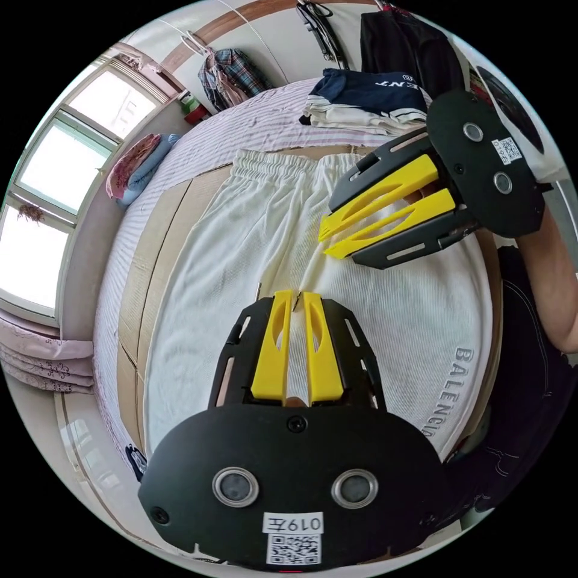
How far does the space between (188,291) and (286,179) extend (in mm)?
352

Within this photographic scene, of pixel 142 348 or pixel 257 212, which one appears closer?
pixel 257 212

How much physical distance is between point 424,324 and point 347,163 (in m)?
0.297

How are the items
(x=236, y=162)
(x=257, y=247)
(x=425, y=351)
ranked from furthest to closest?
(x=236, y=162)
(x=257, y=247)
(x=425, y=351)

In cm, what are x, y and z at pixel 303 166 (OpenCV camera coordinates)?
(2.5, -26.2, 29.1)

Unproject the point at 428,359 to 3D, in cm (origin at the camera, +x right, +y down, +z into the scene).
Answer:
(19.3, 9.2, 18.1)

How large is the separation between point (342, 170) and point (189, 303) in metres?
0.444

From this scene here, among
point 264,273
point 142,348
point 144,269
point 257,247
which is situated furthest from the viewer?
point 144,269

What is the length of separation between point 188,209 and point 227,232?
0.306 meters

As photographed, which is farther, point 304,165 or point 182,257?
point 182,257

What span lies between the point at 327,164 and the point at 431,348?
35.4 cm

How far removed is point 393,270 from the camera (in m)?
0.216

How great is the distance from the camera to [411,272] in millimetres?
208

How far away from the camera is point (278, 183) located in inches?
12.09

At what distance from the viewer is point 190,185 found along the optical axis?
1.806ft

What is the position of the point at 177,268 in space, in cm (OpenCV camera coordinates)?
(-33.1, -7.4, 42.6)

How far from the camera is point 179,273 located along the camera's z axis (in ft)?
1.384

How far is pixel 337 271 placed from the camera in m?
0.242

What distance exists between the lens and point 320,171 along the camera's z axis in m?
0.270

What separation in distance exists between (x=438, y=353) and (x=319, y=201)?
304 millimetres

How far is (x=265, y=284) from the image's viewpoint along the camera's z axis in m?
0.274

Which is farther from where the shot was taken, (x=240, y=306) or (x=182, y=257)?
(x=182, y=257)

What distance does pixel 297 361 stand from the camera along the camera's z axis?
250mm
